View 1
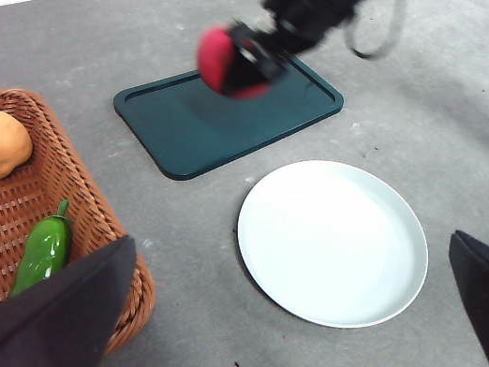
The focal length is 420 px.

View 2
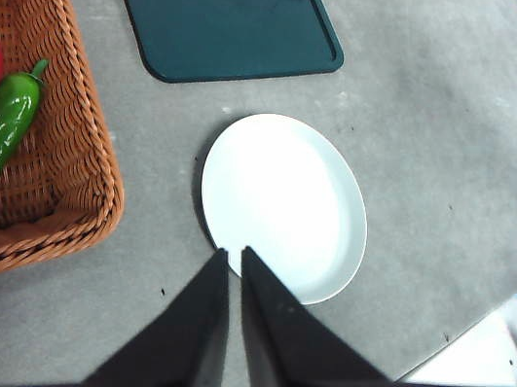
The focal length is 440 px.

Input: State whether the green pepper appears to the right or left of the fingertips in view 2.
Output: Left
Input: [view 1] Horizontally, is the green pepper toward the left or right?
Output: Left
